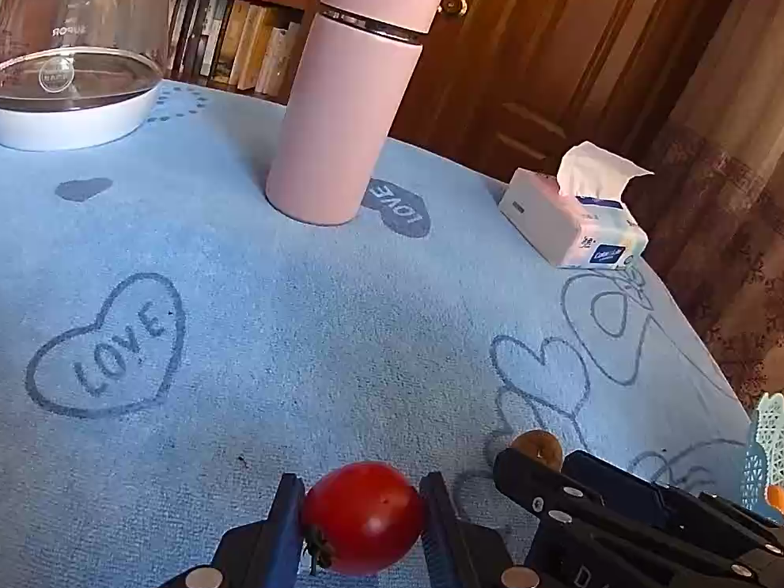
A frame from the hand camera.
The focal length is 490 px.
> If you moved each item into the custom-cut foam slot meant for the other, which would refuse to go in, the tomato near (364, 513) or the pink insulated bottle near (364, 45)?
the pink insulated bottle
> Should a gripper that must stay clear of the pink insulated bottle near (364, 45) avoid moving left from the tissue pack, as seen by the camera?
yes
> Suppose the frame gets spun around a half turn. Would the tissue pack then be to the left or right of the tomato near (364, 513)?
left
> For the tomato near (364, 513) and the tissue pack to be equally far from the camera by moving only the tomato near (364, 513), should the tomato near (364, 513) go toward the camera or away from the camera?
away from the camera
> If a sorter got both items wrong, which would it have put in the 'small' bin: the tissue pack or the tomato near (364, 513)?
the tissue pack
